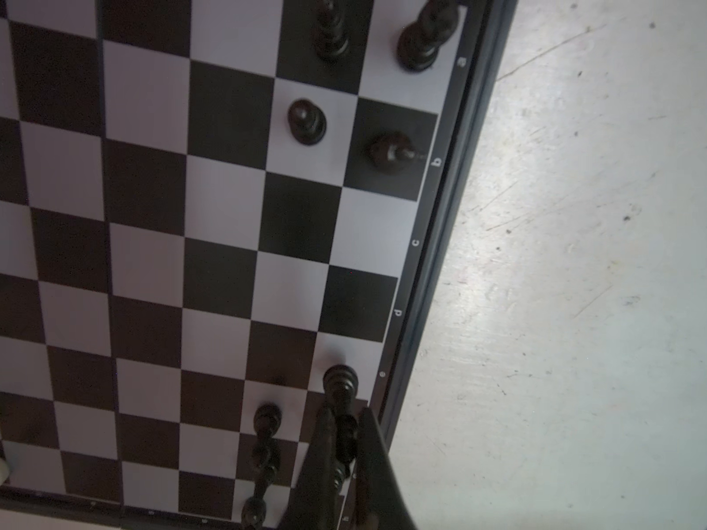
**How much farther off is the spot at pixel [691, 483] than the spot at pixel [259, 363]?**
About 5.6 cm

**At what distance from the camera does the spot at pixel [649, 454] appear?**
About 17.3 cm

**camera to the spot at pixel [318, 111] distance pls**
About 9.0 cm

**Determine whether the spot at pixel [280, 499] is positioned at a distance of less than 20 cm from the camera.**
Yes

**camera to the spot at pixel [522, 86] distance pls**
About 11.6 cm

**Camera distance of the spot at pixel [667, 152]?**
About 12.6 cm

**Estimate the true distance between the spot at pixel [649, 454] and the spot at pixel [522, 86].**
About 19.8 cm

